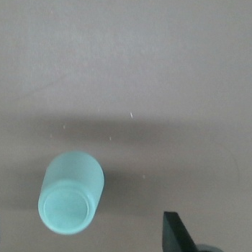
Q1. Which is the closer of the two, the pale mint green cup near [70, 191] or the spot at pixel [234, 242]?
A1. pale mint green cup near [70, 191]

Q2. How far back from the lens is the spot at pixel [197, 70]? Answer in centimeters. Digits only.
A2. 34.4

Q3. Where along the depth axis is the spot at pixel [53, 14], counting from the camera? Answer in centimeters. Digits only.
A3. 31.9

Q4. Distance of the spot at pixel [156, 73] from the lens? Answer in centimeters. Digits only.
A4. 34.1

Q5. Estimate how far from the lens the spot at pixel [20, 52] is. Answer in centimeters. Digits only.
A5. 32.3

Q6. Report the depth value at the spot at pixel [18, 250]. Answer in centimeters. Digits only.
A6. 35.8

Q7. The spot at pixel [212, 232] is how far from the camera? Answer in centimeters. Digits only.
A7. 37.7

